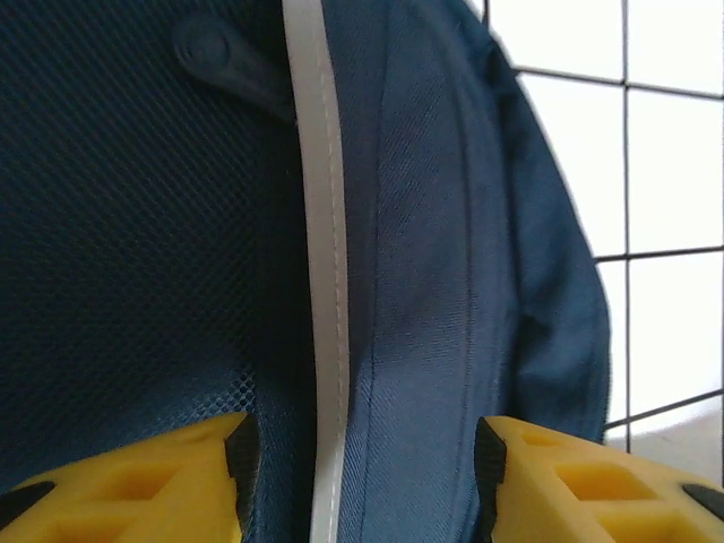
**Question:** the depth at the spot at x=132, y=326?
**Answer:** The estimated depth of the spot at x=132, y=326 from the camera is 86 mm.

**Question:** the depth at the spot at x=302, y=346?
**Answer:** The estimated depth of the spot at x=302, y=346 from the camera is 105 mm.

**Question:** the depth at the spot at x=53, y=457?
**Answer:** The estimated depth of the spot at x=53, y=457 from the camera is 83 mm.

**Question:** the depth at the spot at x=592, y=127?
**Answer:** The estimated depth of the spot at x=592, y=127 from the camera is 248 mm.

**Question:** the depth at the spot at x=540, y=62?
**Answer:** The estimated depth of the spot at x=540, y=62 from the camera is 230 mm.

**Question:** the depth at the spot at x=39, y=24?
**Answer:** The estimated depth of the spot at x=39, y=24 from the camera is 75 mm.

